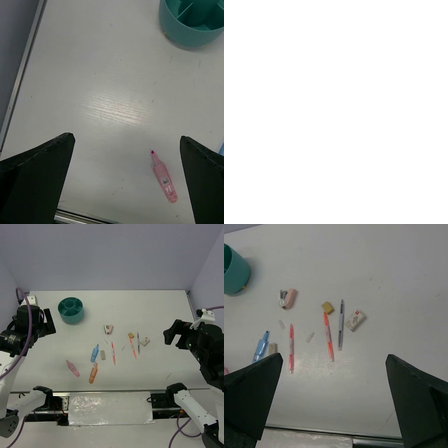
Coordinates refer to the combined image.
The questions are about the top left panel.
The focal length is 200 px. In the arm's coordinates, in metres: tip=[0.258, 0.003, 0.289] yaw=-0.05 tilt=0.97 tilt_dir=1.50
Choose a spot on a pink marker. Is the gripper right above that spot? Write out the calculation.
Pink marker: pixel (164, 177)
Going straight down, the gripper lands at: (127, 136)
Offset right in the picture ≈ 0.077 m
Offset up in the picture ≈ -0.085 m
Picture right, in the arm's axes = (cos(yaw), sin(yaw)) = (cos(-0.05), sin(-0.05)) = (0.999, -0.050)
Picture up, in the arm's axes = (-sin(yaw), cos(yaw)) = (0.050, 0.999)
Move = offset right * picture right + offset up * picture up = 0.077 * (0.999, -0.050) + (-0.085) * (0.050, 0.999) = (0.073, -0.089) m
Goal = tip + move = (0.258, 0.003) + (0.073, -0.089) = (0.331, -0.086) m
Distance to move = sqrt(0.073^2 + (-0.089)^2) = 0.115 m
Lined up (within 0.02 m)? 0.115 >= 0.02, so no
